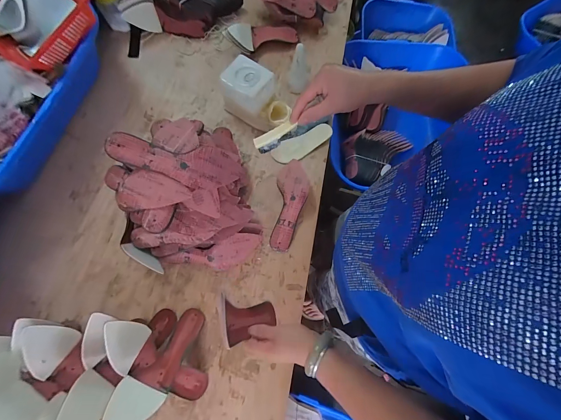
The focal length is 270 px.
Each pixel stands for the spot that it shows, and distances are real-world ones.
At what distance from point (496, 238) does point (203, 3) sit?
1012 mm

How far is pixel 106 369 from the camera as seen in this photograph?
0.533 m

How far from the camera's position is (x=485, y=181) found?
19.8cm

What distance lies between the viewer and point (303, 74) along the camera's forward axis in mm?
793

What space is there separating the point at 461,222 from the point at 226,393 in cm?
61.3

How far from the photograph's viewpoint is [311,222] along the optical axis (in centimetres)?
70.8

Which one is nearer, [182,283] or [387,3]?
[182,283]

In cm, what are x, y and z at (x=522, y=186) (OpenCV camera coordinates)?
(16.7, -1.6, 18.0)

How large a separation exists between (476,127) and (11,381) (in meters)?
0.841

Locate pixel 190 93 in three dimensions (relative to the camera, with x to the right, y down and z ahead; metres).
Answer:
(-0.269, -0.349, 0.806)

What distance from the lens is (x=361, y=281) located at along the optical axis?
1.156 ft

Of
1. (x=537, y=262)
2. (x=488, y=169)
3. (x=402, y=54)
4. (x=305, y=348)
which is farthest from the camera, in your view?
(x=402, y=54)

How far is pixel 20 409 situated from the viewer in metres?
0.492

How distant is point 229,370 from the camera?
609 mm

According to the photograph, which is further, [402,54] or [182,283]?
[402,54]

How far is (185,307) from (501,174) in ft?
2.143

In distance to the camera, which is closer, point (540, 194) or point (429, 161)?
point (540, 194)

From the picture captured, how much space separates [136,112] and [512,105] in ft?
2.823

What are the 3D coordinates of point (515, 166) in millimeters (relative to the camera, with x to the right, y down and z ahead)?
(167, -31, 186)

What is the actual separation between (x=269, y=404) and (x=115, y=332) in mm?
353

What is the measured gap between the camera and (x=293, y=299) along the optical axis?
2.148ft

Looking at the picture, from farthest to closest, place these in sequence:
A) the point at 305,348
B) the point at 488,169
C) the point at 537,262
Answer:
the point at 305,348 → the point at 488,169 → the point at 537,262

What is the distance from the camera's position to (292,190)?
0.667m
